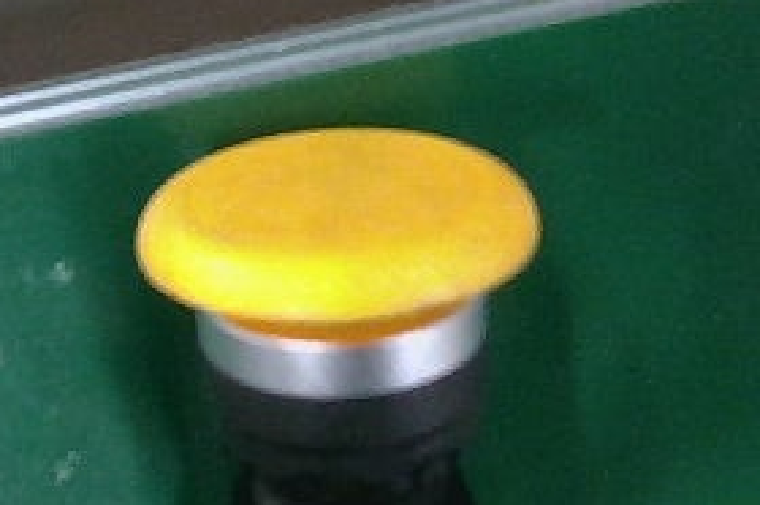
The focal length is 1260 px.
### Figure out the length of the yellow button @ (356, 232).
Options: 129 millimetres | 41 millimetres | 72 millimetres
41 millimetres

